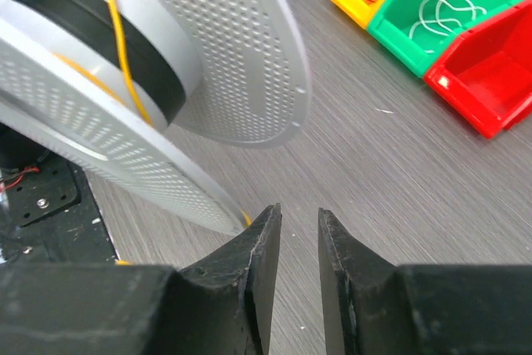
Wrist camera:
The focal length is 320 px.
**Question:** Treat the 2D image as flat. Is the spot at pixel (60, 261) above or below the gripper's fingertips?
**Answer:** Below.

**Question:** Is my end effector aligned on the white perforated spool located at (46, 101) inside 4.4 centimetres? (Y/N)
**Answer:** N.

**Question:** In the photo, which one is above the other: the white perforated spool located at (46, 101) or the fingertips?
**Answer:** The white perforated spool located at (46, 101).

